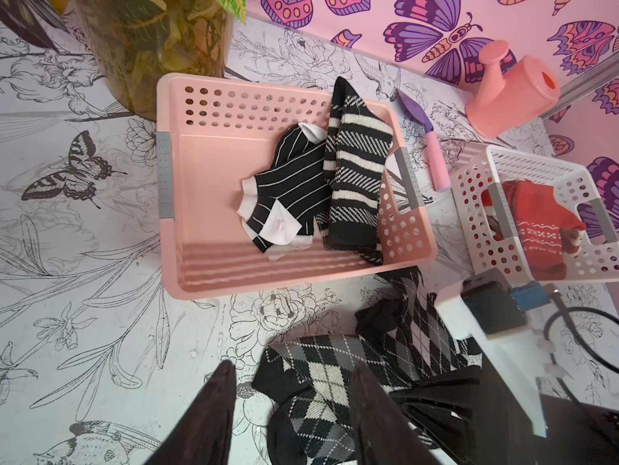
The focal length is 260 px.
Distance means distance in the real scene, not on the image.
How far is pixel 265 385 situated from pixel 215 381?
0.734ft

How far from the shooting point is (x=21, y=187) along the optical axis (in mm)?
239

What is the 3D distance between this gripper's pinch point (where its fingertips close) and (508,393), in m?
0.190

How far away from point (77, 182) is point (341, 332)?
1.102ft

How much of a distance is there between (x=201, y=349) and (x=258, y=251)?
0.115 m

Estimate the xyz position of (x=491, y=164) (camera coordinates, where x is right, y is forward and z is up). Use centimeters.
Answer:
(28.1, 42.0, 9.9)

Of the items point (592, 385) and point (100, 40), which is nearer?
point (100, 40)

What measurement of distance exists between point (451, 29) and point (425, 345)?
1.834 ft

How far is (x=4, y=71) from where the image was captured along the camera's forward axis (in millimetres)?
259

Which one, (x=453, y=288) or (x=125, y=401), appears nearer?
(x=453, y=288)

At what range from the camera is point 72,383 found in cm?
21.8

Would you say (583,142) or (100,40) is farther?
(583,142)

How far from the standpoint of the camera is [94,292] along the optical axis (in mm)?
241

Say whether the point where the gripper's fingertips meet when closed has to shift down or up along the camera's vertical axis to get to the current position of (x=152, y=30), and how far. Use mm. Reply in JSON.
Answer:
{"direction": "up", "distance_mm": 209}

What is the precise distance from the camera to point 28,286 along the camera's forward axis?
222 millimetres

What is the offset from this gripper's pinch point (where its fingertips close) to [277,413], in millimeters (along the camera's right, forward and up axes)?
(-29, 178, -128)

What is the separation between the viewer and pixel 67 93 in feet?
0.916

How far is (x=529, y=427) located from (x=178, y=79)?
380mm

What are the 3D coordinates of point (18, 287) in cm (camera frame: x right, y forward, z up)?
(-26.2, 21.9, -4.6)

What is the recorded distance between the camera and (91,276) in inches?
9.58

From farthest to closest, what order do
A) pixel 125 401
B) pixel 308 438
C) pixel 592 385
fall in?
pixel 592 385 → pixel 308 438 → pixel 125 401

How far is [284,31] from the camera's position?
44.9 centimetres

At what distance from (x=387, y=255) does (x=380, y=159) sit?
0.124m

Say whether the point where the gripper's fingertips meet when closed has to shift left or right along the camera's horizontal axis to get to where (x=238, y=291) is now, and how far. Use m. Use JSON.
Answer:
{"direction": "left", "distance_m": 0.054}

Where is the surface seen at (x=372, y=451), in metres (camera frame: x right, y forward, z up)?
(0.018, 0.076, -0.058)

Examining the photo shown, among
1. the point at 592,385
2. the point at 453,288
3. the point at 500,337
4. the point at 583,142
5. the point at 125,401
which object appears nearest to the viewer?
the point at 500,337

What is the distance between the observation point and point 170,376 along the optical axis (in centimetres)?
24.8
